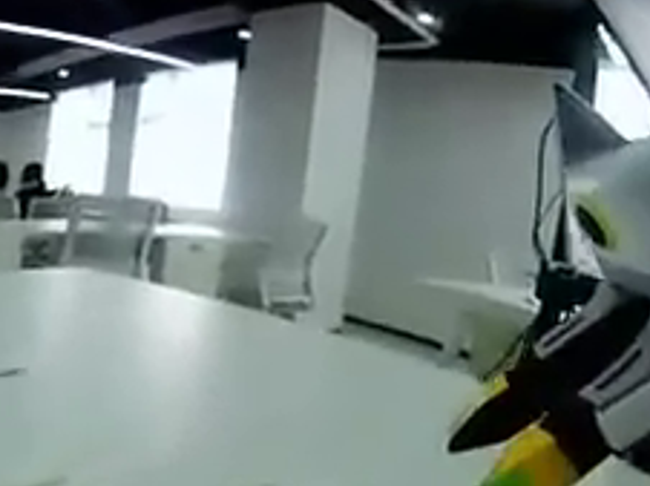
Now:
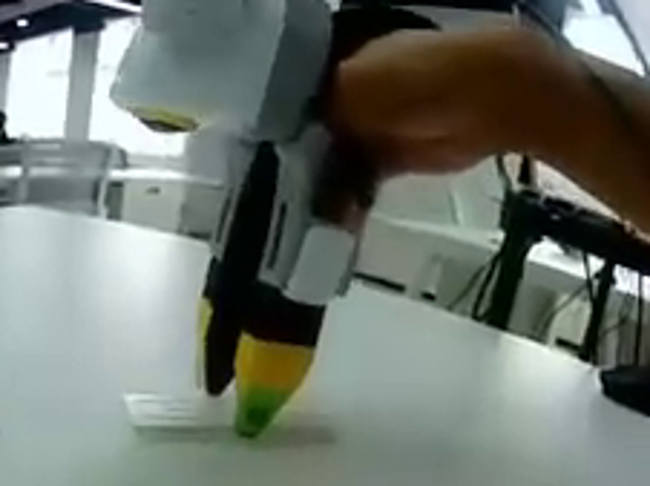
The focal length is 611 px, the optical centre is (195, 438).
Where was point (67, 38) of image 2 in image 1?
[108, 90]
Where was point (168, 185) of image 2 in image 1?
[209, 242]
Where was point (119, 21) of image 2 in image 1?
[159, 74]
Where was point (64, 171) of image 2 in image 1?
[106, 224]
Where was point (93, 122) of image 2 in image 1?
[133, 176]
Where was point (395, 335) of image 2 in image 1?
[444, 409]
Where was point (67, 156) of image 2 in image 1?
[108, 210]
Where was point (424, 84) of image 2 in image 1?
moved
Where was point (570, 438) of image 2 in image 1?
out of view
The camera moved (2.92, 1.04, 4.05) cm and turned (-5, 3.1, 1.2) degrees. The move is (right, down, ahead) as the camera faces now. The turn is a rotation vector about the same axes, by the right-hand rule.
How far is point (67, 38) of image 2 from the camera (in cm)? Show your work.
Match in image 1: (108, 90)
Lens distortion: too large to triangulate
Estimated depth ~ 503.3 cm
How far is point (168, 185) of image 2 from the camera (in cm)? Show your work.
Match in image 1: (209, 242)
Lens distortion: too large to triangulate
Estimated depth ~ 304.4 cm
